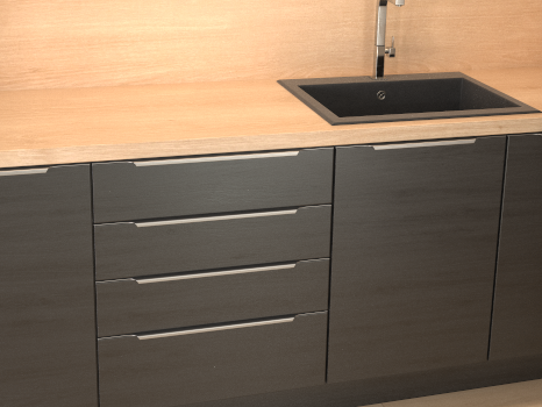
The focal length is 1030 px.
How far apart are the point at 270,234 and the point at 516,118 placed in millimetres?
750

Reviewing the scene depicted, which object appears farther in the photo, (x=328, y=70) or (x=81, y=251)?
(x=328, y=70)

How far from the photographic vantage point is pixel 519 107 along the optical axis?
2.87 meters

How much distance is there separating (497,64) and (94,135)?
1.47 meters

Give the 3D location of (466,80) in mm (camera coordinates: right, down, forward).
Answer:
(613, -383, 3189)

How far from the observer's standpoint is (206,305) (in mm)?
2701

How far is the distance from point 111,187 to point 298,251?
1.73 feet

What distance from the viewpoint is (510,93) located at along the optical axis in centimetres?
305

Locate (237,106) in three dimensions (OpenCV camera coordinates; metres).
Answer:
(-0.09, -0.27, 2.85)

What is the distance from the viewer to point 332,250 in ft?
9.04

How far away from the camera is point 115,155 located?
2.50 m

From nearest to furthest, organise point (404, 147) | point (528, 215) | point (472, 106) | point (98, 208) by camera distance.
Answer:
point (98, 208) → point (404, 147) → point (528, 215) → point (472, 106)

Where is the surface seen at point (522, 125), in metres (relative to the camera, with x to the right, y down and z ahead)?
(0.69, -0.21, 2.79)

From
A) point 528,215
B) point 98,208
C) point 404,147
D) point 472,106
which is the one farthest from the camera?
point 472,106

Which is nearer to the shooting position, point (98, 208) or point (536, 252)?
point (98, 208)

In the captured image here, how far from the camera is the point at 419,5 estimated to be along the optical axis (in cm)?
323

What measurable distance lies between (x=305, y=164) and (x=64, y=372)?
80 centimetres

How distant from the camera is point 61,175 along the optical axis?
2.48m

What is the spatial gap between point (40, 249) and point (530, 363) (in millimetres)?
1525

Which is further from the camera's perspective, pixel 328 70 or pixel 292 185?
pixel 328 70

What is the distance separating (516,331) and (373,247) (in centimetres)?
56

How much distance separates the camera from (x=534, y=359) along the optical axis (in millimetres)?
3135

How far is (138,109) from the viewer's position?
9.15ft
